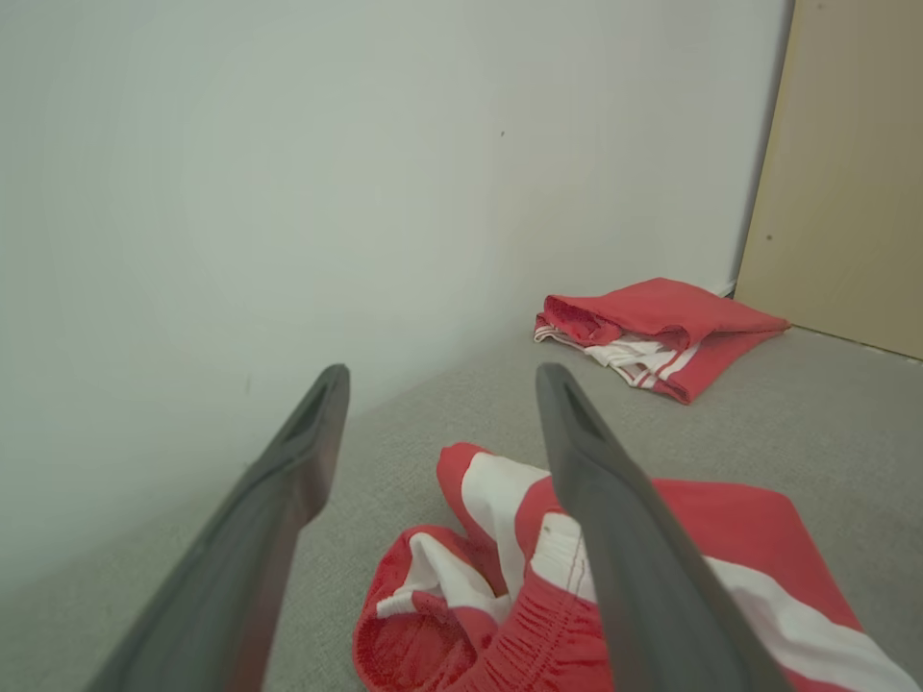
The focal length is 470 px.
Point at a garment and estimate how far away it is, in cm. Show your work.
Pixel: (664, 333)
Endpoints: (551, 295), (733, 361)
Apparent size = √((733 − 551)² + (361 − 295)²) = 194 px
True size ≈ 19.0 cm
Distance = focal length × true size ÷ apparent size = 470 × 19.0 ÷ 194 = 46.0 cm
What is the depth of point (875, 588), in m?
0.237
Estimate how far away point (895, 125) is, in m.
0.838
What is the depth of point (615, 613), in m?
0.069
